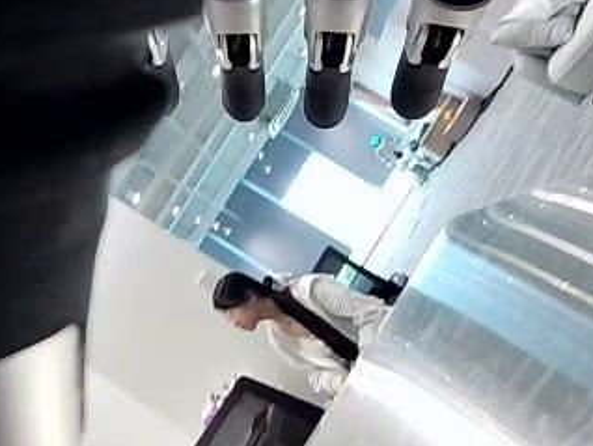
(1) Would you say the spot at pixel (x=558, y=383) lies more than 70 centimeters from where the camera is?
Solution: Nope.
